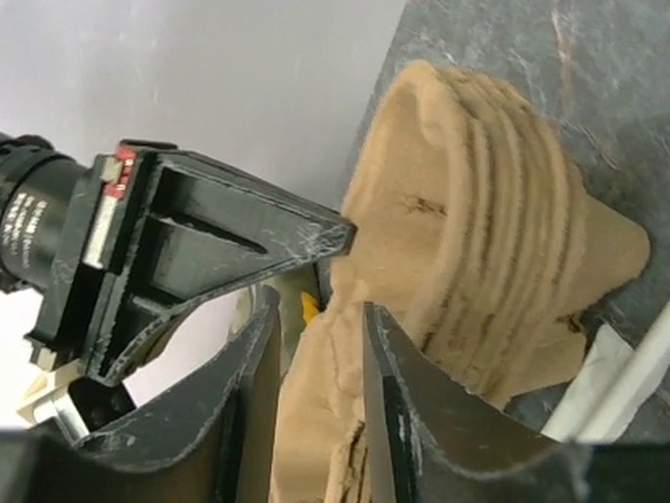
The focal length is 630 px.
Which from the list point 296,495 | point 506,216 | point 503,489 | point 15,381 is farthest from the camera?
point 15,381

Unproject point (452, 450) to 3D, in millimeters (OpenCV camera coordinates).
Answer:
(12, 21, 67)

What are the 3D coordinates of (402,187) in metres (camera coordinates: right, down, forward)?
(0.024, -0.023, 0.229)

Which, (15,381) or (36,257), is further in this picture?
(15,381)

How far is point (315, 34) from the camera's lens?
1.391 feet

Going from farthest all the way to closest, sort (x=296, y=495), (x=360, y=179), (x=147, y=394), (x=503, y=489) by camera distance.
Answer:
(x=147, y=394) → (x=296, y=495) → (x=360, y=179) → (x=503, y=489)

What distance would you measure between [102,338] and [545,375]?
172mm

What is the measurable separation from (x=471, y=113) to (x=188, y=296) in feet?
0.482

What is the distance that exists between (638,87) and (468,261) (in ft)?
0.319

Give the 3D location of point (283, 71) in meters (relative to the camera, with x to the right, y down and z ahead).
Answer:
(-0.036, -0.126, 0.438)

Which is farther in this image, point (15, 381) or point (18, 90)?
point (15, 381)

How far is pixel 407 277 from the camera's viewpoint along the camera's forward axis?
9.05 inches

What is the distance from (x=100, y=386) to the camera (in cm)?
30.0

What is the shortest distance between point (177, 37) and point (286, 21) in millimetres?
72

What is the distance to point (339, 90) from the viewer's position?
45.5 cm

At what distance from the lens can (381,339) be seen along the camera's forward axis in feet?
0.385

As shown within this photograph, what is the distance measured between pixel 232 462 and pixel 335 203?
15.67 inches

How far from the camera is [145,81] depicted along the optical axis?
1.388ft

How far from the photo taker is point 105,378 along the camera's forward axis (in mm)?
261

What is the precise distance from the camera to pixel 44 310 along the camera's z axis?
250mm

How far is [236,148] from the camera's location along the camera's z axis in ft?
1.553

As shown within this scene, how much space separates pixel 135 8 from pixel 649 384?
0.353 m

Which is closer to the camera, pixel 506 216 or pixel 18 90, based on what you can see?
pixel 506 216
